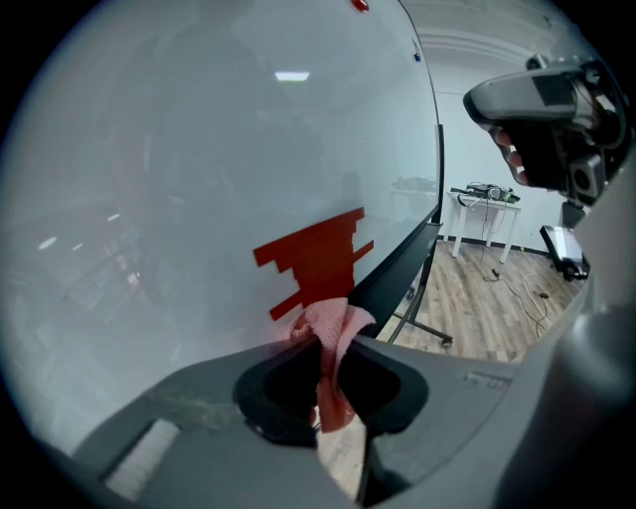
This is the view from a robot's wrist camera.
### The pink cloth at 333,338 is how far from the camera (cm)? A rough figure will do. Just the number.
9

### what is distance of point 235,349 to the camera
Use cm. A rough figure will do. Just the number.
8

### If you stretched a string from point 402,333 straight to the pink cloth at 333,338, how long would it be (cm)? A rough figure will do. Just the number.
106

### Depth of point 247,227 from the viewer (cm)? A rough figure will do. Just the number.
7

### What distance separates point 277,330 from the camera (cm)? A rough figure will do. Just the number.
10

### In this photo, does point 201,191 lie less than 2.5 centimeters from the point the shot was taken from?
no

